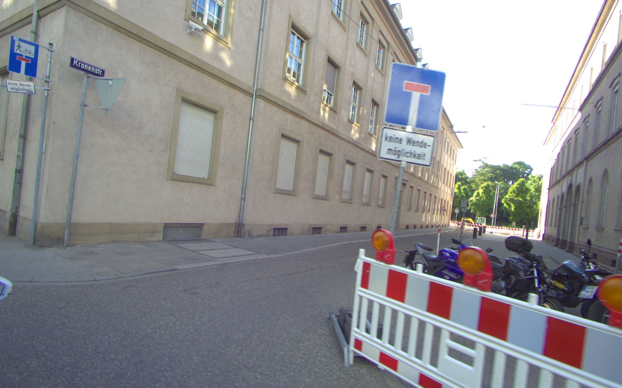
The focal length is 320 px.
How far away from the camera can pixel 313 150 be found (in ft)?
46.7

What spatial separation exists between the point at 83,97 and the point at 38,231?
2757mm

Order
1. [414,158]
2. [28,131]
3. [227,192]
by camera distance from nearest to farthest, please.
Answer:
1. [414,158]
2. [28,131]
3. [227,192]

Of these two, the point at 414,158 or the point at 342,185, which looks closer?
the point at 414,158

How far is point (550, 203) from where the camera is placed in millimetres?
35366

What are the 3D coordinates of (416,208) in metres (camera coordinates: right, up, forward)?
(10.43, -0.56, 32.03)

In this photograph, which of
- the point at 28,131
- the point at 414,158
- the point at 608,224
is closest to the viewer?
the point at 414,158

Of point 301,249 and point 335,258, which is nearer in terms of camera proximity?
point 335,258

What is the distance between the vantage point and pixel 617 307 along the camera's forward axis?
4.15 metres

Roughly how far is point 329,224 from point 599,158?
1484 cm

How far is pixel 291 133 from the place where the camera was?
41.6ft

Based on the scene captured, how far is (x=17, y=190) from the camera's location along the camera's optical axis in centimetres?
690

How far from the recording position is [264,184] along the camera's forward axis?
38.1ft

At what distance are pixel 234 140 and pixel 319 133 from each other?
16.8 feet

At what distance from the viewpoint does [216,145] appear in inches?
389

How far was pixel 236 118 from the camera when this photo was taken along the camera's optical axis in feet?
34.5

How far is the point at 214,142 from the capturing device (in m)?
9.86

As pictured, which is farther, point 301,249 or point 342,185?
point 342,185

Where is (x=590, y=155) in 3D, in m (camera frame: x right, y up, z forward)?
(16.10, 2.65, 18.54)

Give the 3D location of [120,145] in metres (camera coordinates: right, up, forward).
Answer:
(-4.51, 1.29, 7.54)

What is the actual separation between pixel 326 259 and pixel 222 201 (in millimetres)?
3850

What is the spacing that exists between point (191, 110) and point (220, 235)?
12.5ft

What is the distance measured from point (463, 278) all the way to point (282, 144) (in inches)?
359
